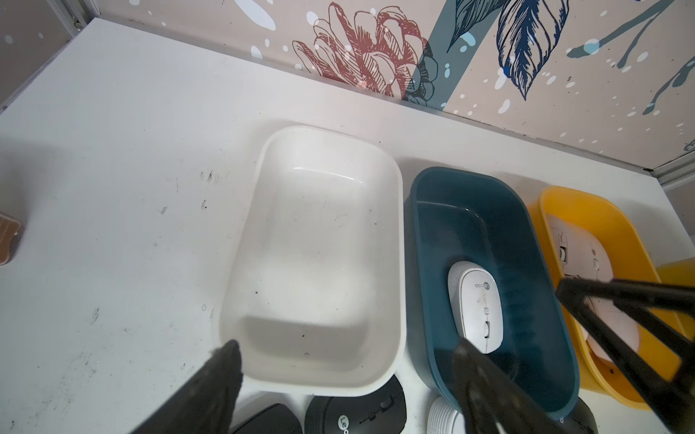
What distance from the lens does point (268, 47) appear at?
427mm

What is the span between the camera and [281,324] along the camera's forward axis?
0.831ft

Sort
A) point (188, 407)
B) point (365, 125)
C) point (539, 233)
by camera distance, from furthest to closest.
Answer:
point (365, 125)
point (539, 233)
point (188, 407)

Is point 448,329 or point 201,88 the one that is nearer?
point 448,329

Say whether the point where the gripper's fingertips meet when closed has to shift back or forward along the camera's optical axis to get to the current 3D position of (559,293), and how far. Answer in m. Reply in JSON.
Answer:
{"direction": "forward", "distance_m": 0.076}

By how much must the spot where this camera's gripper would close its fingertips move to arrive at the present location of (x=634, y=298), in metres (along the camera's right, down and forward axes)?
(0.162, -0.005, 0.042)

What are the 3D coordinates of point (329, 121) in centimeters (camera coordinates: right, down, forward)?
(-2.6, -13.6, 39.0)

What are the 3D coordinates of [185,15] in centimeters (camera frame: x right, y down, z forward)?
(-26.1, -30.0, 39.6)

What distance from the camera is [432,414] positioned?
24.0 cm

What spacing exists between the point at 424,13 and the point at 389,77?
103 mm

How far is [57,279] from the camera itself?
8.99 inches

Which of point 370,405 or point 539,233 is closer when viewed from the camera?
point 370,405

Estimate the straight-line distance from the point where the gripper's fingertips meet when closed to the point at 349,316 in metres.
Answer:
0.186

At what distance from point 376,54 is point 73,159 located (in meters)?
0.441

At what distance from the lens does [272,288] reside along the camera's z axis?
26.6 centimetres

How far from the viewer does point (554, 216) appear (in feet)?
1.175

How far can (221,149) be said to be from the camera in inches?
12.80

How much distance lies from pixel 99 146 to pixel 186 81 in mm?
140

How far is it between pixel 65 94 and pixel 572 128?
0.858m

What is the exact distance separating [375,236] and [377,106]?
0.769 ft

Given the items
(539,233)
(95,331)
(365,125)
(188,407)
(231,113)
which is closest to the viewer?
(188,407)

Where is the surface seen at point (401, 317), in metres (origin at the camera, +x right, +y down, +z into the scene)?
(0.051, 0.089, 0.220)

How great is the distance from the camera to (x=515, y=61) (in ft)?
1.376

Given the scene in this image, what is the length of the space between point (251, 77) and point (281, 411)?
0.418 m

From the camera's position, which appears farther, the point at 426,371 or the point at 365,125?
the point at 365,125

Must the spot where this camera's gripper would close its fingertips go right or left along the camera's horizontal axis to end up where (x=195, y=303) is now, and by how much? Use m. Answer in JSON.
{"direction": "left", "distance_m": 0.151}

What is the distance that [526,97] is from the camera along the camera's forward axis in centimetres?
46.8
